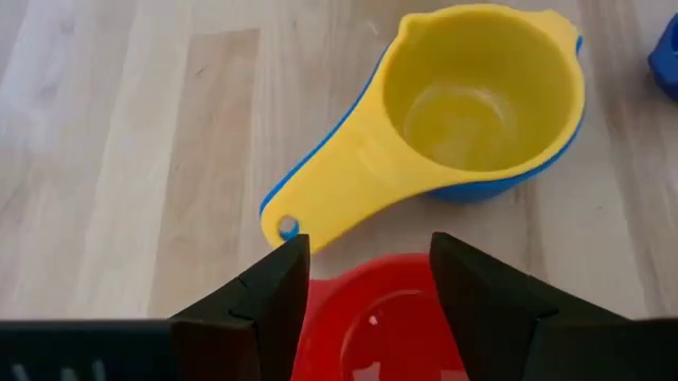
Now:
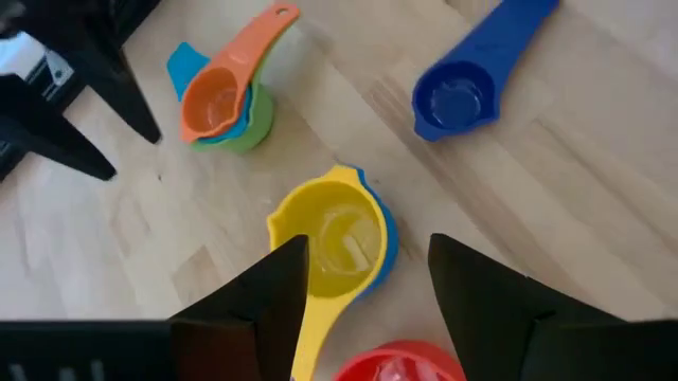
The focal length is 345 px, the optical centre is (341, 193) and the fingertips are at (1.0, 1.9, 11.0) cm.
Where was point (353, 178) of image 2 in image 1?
[568, 44]
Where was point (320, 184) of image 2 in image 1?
[516, 22]
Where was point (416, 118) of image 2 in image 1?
[663, 40]
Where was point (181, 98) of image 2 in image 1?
out of view
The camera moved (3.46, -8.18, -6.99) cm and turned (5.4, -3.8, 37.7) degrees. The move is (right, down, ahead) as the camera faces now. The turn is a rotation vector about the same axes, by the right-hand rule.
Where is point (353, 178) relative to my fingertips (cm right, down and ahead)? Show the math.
In image 1: (568, 44)
Lens distortion: small
Without the rotation = (568, 44) rotated by (-5.4, 3.8, -37.7) degrees = (459, -36)
Parallax in y = -36 - 178 = -214 px
Pixels from centre = -36 - 193 = -229 px
Depth = (focal length * move down - pixels from centre * move ahead) / parallax = (345 * (-8.18) - (-229) * (-6.99)) / (-214) = (-2822.1 - 1600.71) / (-214) = -4422.81 / (-214) = 20.7 cm
Right of the camera = (x - centre x) * depth / focal length = (353 - 341) * 20.7 / 345 = 0.7 cm
Down from the camera = (y - centre y) * depth / focal length = (178 - 193) * 20.7 / 345 = -0.9 cm
From the fingertips = (right, down, depth) - fingertips = (0.7, -0.9, 20.7) - (1.0, 1.9, 11.0) = (-0.3, -2.8, 9.7) cm
Between the fingers? no
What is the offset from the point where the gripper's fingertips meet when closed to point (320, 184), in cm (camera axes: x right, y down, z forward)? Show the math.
In image 1: (516, 22)
Lens distortion: small
Without the rotation = (516, 22) rotated by (-5.4, 3.8, -37.7) degrees = (405, -19)
Parallax in y = -19 - 184 = -203 px
Pixels from centre = -19 - 193 = -212 px
Depth = (focal length * move down - pixels from centre * move ahead) / parallax = (345 * (-8.18) - (-212) * (-6.99)) / (-203) = (-2822.1 - 1481.88) / (-203) = -4303.98 / (-203) = 21.2 cm
Right of the camera = (x - centre x) * depth / focal length = (320 - 341) * 21.2 / 345 = -1.3 cm
Down from the camera = (y - centre y) * depth / focal length = (184 - 193) * 21.2 / 345 = -0.6 cm
From the fingertips = (right, down, depth) - fingertips = (-1.3, -0.6, 21.2) - (1.0, 1.9, 11.0) = (-2.3, -2.5, 10.2) cm
Between the fingers? no
